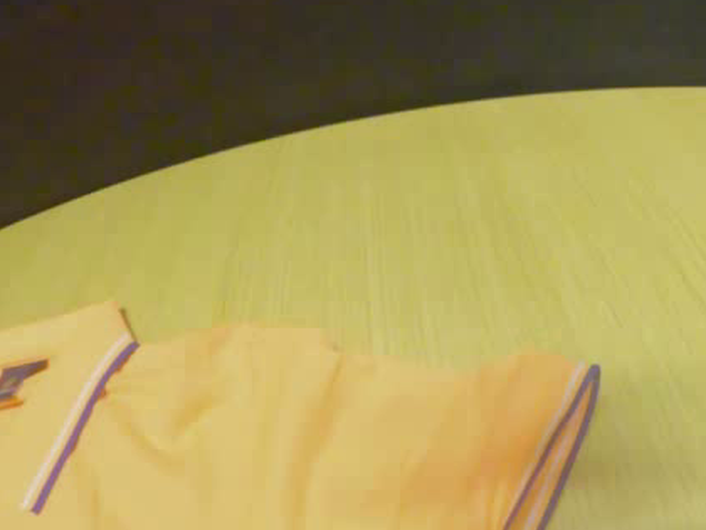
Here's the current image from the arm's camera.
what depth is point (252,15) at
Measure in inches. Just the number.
13.8
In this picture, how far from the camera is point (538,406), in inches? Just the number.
6.9
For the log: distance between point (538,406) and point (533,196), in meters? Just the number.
0.157
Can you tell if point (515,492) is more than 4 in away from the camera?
Yes.
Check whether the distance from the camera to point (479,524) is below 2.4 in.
No.
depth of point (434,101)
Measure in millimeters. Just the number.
413
